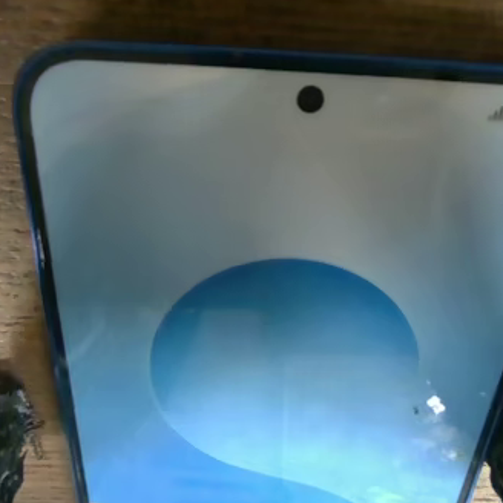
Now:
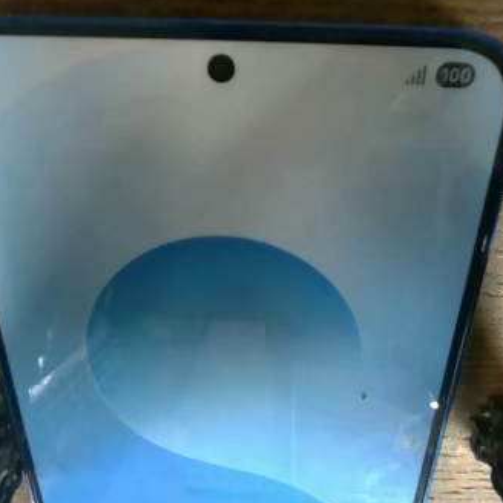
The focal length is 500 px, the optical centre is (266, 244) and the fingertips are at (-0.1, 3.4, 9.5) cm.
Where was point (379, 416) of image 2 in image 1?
[427, 429]
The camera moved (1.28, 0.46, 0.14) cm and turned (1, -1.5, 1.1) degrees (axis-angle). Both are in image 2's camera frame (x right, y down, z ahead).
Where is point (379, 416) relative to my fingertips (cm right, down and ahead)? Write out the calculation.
In image 1: (427, 429)
Lens distortion: small
Without the rotation = (427, 429) rotated by (-1, 1.5, -1.1) degrees = (446, 437)
Parallax in x = 446 − 379 = 67 px
Pixels from centre = 446 − 266 = 180 px
Depth = (focal length × move right − pixels from centre × move ahead) ÷ parallax = (500 × 1.28 − 180 × 0.14) ÷ 67 = (640 − 25.2) ÷ 67 = 614.8 ÷ 67 = 9.2 cm
Right of the camera = (x − centre x) × depth ÷ focal length = (379 − 266) × 9.2 ÷ 500 = 2.1 cm
Down from the camera = (y − centre y) × depth ÷ focal length = (416 − 244) × 9.2 ÷ 500 = 3.2 cm
From the fingertips = (right, down, depth) − fingertips = (2.1, 3.2, 9.2) − (-0.1, 3.4, 9.5) = (2.2, -0.2, -0.3) cm
Between the fingers? maybe
